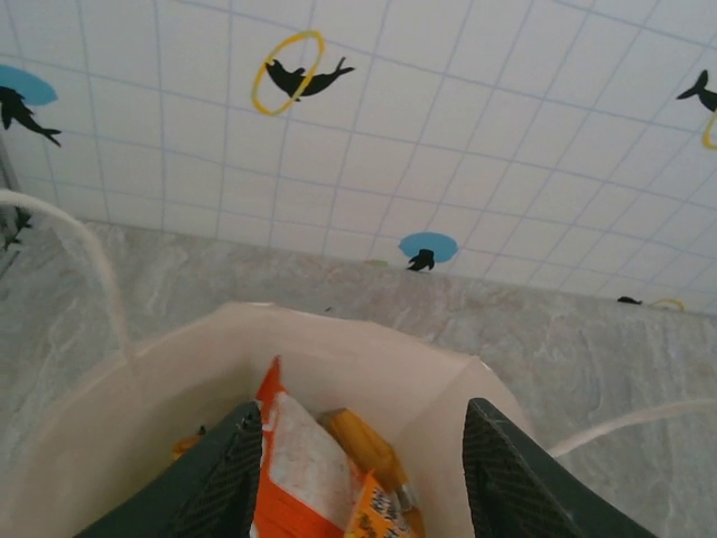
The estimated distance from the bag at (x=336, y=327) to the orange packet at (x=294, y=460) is 7.0 centimeters.
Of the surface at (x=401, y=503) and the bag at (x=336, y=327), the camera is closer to the bag at (x=336, y=327).
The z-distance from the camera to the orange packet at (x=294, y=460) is 21.7 centimeters.
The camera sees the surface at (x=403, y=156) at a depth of 54.9 centimeters.
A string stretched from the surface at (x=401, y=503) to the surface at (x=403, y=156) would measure 39.4 centimeters.
